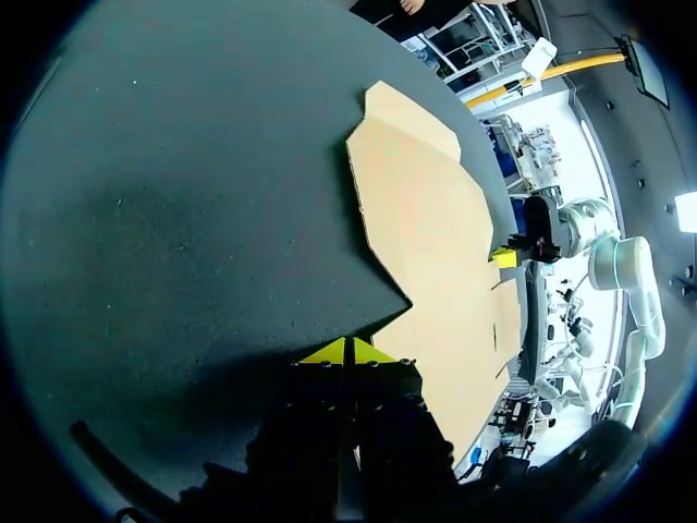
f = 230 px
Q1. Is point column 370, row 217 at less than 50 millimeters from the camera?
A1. no

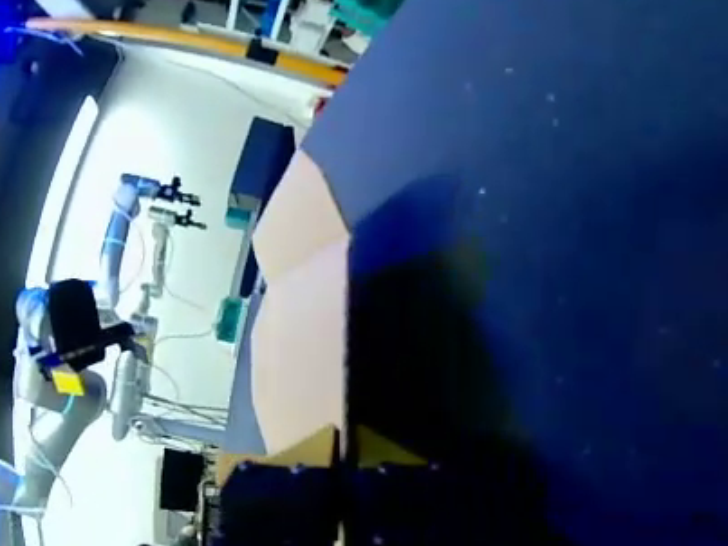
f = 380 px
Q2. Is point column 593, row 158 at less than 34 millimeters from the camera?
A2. no

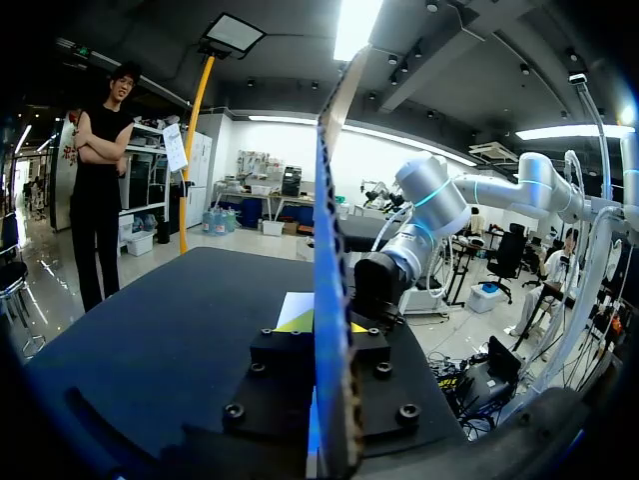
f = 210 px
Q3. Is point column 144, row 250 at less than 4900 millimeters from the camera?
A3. yes

